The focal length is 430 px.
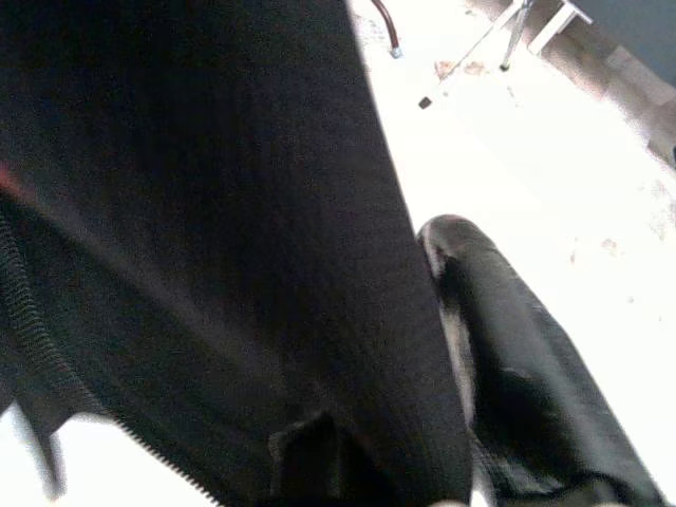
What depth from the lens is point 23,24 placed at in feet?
0.275

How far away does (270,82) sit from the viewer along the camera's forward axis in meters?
0.079

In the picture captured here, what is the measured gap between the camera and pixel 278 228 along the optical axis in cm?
8.2

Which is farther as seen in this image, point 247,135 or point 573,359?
point 247,135

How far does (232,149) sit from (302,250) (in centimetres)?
2.4

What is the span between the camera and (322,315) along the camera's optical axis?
7.8 cm

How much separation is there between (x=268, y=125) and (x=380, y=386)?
0.166ft

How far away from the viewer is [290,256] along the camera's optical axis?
0.268 feet

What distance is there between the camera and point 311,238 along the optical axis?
0.259ft

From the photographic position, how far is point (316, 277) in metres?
0.079

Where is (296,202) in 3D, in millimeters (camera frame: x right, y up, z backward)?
(-8, 9, -80)

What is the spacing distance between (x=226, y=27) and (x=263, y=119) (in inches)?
0.69

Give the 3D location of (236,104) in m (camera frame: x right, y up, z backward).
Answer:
(-0.019, 0.027, -0.081)

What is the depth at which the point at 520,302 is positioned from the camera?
6.4 cm

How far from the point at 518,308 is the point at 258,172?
52 millimetres

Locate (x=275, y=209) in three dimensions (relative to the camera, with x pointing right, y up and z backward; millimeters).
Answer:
(-12, 7, -82)

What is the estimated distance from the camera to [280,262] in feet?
0.273
